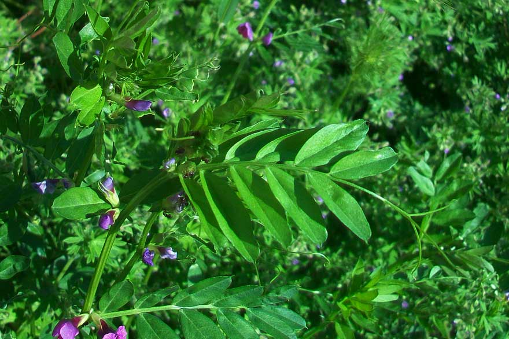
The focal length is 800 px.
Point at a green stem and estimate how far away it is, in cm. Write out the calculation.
Location: (114, 234)
Endpoints: (81, 312), (161, 172)
Span in the image = √((161 − 81)² + (312 − 172)²) = 161 px
Actual span ≈ 4.6 cm
Distance from the camera = focal length × actual span / span in the image = 800 × 4.6 / 161 = 22.9 cm
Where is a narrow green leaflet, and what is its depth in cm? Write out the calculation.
Location: (231, 216)
Endpoints: (202, 170), (255, 258)
Span in the image = √((255 − 202)² + (258 − 170)²) = 103 px
Actual span ≈ 2.8 cm
Distance from the camera = focal length × actual span / span in the image = 800 × 2.8 / 103 = 21.7 cm
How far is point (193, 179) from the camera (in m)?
0.23
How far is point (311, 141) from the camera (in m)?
0.22
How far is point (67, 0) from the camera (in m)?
0.26
